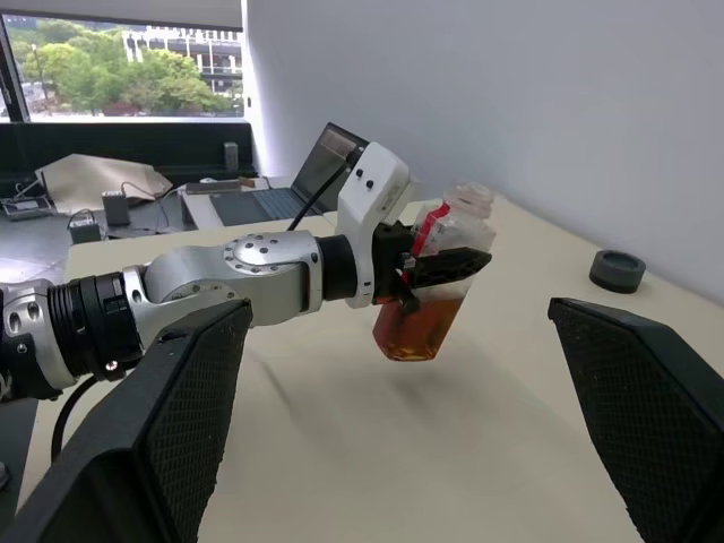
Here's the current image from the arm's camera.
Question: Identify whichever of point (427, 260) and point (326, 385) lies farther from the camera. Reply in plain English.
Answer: The farther one is point (326, 385).

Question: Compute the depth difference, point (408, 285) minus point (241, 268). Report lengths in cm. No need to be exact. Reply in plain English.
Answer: 4 cm more distance.

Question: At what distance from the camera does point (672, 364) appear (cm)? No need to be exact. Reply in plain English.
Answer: It's 7 cm away.

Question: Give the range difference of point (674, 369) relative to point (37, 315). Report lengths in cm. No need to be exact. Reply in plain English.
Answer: I'd say -18 cm.

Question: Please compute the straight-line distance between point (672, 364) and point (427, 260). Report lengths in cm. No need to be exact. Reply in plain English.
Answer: Looks like 24 cm.

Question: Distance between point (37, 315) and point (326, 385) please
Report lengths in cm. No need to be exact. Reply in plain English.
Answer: Just about 23 cm.

